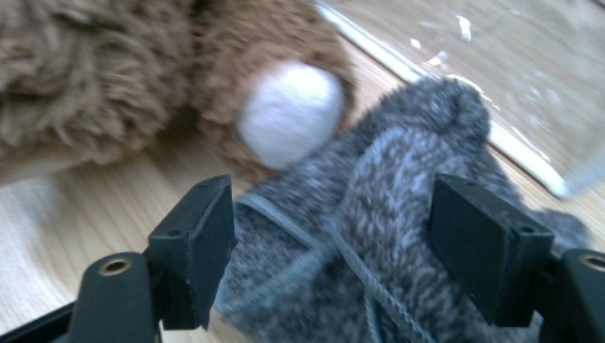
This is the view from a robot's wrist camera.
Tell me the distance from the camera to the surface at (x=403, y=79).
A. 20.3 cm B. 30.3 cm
A
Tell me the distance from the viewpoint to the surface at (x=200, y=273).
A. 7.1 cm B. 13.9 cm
A
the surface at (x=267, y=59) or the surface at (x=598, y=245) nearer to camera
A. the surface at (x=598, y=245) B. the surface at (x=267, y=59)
B
